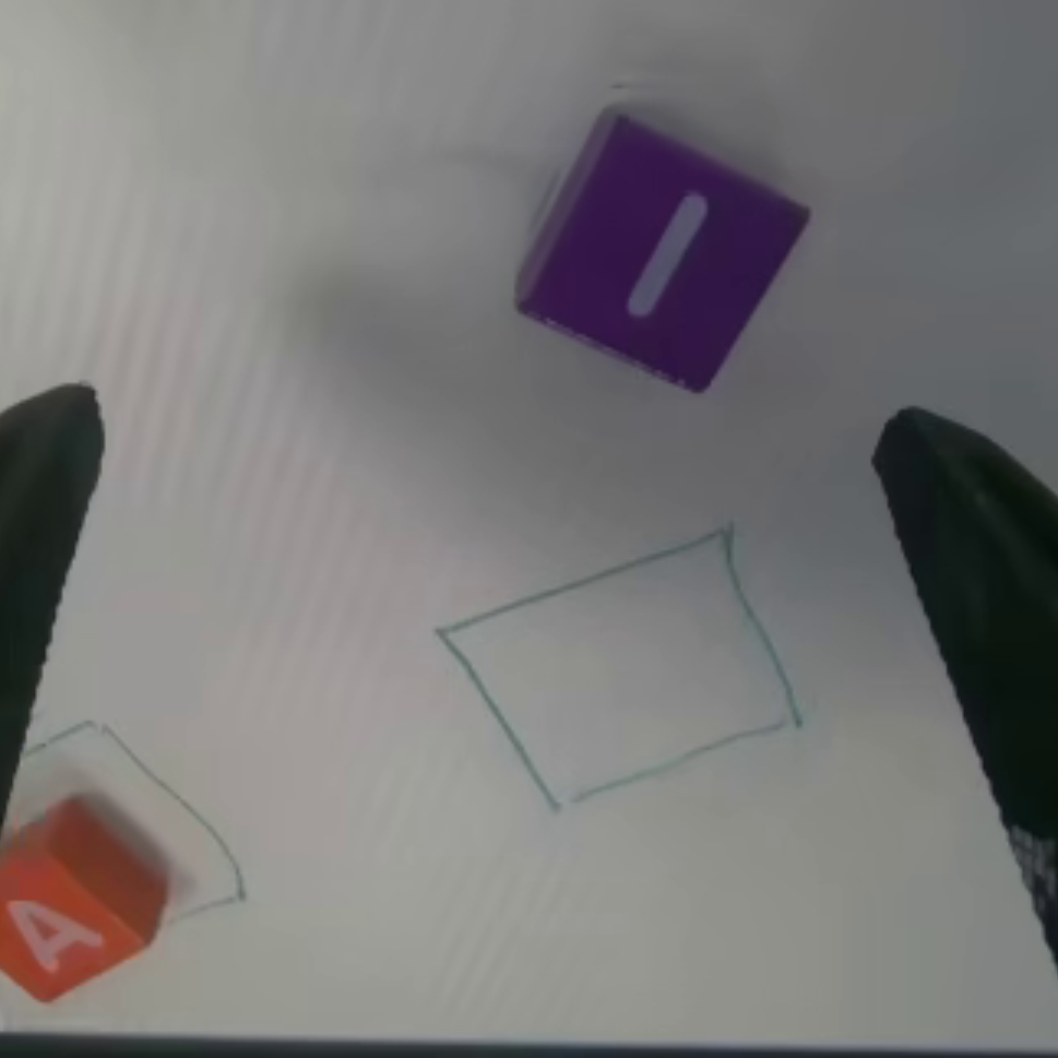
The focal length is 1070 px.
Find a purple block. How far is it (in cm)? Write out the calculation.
Location: (669, 234)
Opposite edges: (553, 204), (756, 305)
Size in pixels = √((756 − 553)² + (305 − 204)²) = 227 px
Real size ≈ 3.1 cm
Distance = focal length × real size / size in pixels = 1070 × 3.1 / 227 = 14.6 cm
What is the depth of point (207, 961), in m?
0.224
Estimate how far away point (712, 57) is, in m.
0.147
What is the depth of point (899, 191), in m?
0.154
